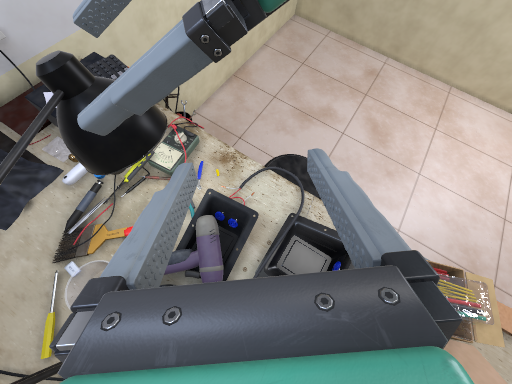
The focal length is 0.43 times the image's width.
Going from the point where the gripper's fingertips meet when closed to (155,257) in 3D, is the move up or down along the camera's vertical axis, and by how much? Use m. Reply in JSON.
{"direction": "down", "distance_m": 0.045}

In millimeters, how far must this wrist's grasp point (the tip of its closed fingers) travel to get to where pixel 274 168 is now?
591

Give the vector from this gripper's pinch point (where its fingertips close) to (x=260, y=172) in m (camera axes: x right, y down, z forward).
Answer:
(0.018, -0.044, 0.575)

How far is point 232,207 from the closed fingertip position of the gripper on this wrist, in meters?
0.450

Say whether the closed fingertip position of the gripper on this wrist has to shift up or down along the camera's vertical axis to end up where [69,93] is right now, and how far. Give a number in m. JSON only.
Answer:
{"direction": "up", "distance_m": 0.126}

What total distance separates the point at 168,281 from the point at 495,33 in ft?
8.751

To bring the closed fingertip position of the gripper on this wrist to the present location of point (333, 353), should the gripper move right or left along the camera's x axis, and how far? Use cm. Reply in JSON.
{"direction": "right", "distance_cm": 1.9}

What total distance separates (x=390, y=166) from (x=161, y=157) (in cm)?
160.3

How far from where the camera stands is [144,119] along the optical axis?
15.25 inches

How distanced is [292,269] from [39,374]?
50.4 centimetres

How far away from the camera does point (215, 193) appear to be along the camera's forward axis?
614 millimetres

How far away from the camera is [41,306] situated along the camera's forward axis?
0.552 meters

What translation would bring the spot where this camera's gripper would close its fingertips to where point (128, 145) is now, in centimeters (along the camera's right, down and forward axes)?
(-20.4, -5.7, 20.9)

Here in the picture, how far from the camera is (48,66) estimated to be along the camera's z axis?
314mm

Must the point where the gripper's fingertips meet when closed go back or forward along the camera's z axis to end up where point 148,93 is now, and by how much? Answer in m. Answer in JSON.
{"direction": "back", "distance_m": 0.037}

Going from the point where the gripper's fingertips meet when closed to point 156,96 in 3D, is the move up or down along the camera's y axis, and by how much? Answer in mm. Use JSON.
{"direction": "up", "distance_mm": 37}

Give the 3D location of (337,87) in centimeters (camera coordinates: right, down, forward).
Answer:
(69.5, -89.1, 196.6)

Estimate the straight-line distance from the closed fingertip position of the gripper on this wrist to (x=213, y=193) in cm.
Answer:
46.1

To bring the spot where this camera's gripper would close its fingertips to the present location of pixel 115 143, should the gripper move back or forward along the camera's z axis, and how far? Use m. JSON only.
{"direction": "forward", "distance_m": 0.198}

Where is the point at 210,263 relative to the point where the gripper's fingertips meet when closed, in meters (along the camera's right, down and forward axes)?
(-0.106, 0.190, 0.386)
